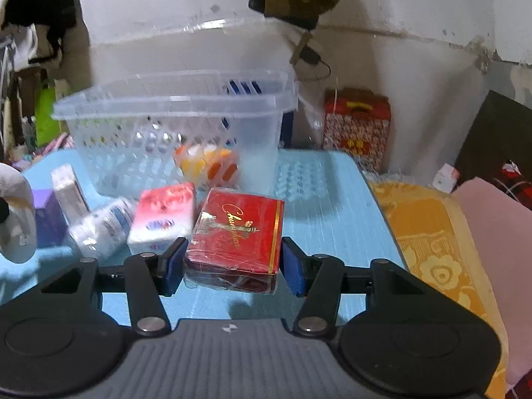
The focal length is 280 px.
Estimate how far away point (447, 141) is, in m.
0.91
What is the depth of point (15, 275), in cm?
20.2
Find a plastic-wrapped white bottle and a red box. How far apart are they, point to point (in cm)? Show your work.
Plastic-wrapped white bottle: pixel (96, 235), depth ≈ 21.3 cm
Red box: pixel (233, 248), depth ≈ 12.7 cm
Gap in the image plane ≈ 12.0 cm
Depth gap = 21.3 - 12.7 = 8.6 cm
Total distance = √(gap in the image plane² + depth gap²) = √(12.0² + 8.6²) = 14.8 cm
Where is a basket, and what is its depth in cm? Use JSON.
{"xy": [205, 128], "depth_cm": 24.4}
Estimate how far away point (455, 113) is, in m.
0.85
